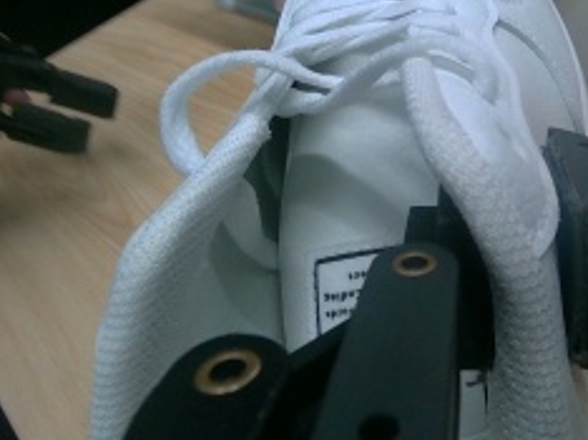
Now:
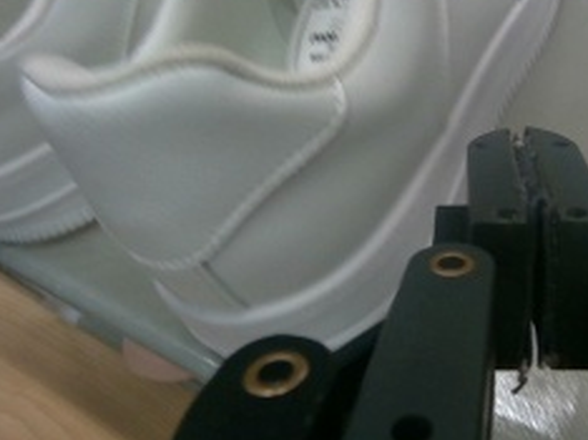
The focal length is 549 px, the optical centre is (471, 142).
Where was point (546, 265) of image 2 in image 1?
on the gripper
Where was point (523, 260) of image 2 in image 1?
on the gripper
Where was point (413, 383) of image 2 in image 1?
on the gripper
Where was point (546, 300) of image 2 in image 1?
on the gripper
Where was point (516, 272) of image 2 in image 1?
on the gripper
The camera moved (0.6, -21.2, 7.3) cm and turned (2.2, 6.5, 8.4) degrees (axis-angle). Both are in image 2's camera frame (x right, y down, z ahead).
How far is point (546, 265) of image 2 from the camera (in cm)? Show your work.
Same point in image 1: it moves with the camera, so can't triangulate
Estimated depth ≈ 7.9 cm
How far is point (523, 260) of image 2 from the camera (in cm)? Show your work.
Same point in image 1: it moves with the camera, so can't triangulate
Estimated depth ≈ 7.9 cm
